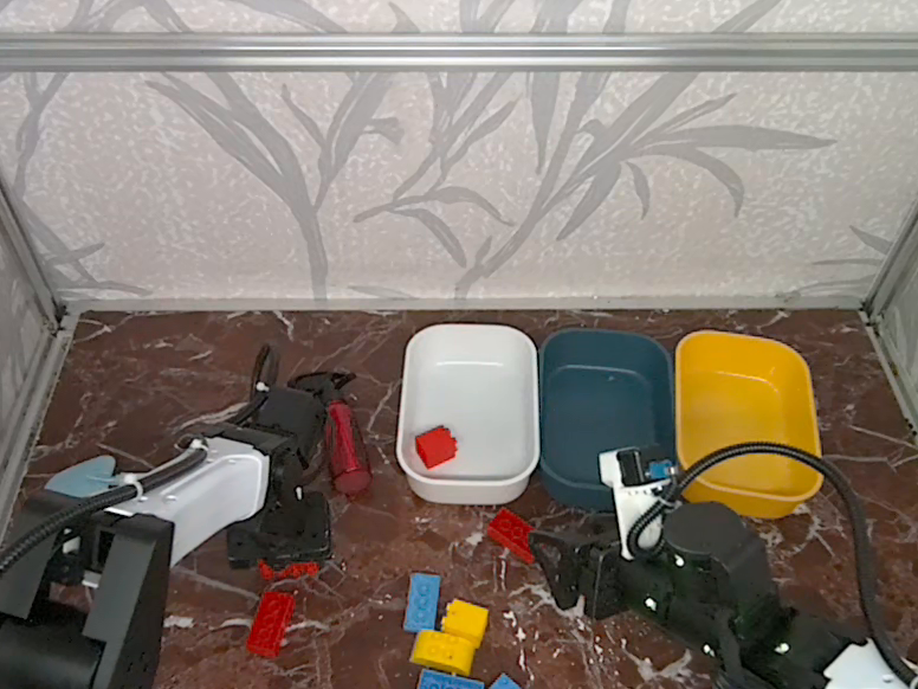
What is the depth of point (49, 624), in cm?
51.4
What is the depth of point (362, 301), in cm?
126.5
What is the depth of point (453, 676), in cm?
88.8
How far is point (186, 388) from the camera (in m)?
1.142
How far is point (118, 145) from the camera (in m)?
1.069
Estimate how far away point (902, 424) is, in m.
1.110
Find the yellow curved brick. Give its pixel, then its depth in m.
(452, 652), 0.895 m
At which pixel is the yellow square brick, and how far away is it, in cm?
(460, 616), 90.7 cm
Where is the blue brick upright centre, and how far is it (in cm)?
(425, 591), 95.6 cm
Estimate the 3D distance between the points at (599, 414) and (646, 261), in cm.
26.1
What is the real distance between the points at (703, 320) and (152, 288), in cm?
78.5
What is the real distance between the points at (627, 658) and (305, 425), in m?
0.414
